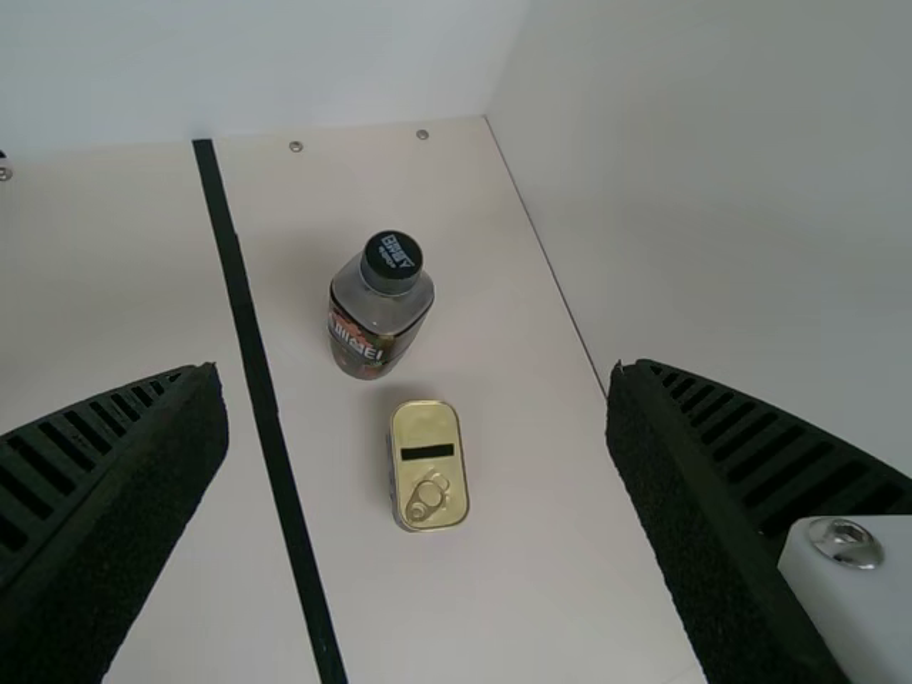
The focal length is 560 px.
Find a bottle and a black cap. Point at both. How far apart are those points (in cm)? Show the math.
Bottle: pixel (381, 292), depth ≈ 37.2 cm
Black cap: pixel (391, 260), depth ≈ 36.5 cm
Difference in the image plane ≈ 2.2 cm
Depth difference = 37.2 - 36.5 = 0.7 cm
Total distance = √(difference in the image plane² + depth difference²) = √(2.2² + 0.7²) = 2.3 cm
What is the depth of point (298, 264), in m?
0.528
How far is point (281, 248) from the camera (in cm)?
53.1
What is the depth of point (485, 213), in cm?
60.9
